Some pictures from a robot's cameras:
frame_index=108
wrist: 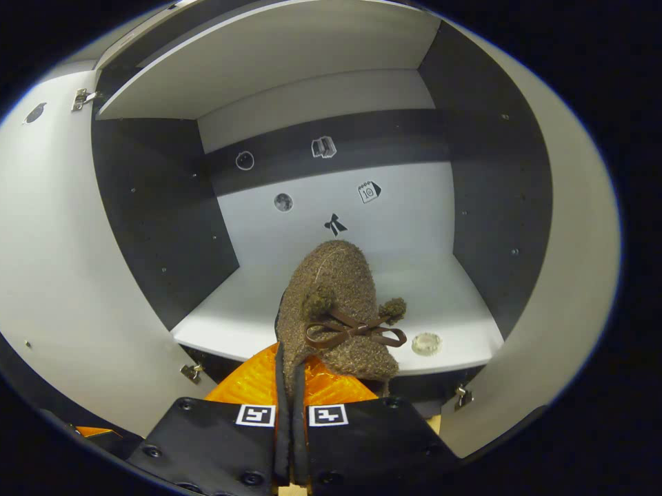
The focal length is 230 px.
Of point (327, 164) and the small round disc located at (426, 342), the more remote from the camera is point (327, 164).
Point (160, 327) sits 0.25 metres from the camera.
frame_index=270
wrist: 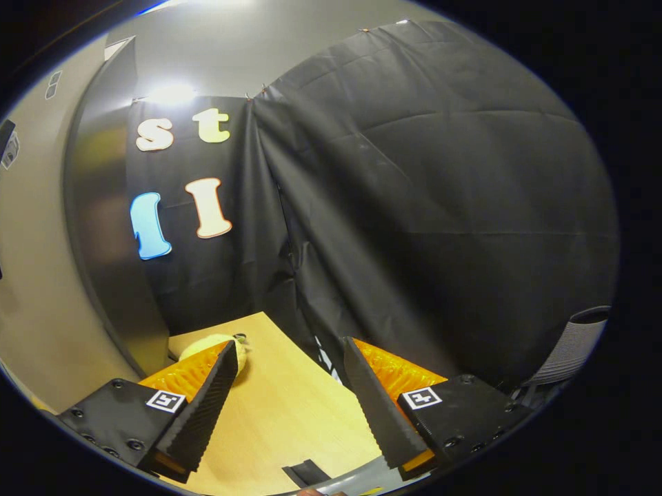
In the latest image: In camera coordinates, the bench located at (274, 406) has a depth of 0.36 metres.
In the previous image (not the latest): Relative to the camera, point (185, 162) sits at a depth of 0.35 metres.
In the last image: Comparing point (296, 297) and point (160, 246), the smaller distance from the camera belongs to point (160, 246).
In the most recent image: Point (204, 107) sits 0.83 metres from the camera.
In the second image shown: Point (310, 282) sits 0.97 metres from the camera.
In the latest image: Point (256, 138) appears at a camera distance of 1.03 metres.
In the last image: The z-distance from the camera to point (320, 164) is 0.79 metres.
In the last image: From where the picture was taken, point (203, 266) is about 0.84 metres away.
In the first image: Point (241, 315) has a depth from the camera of 0.32 metres.
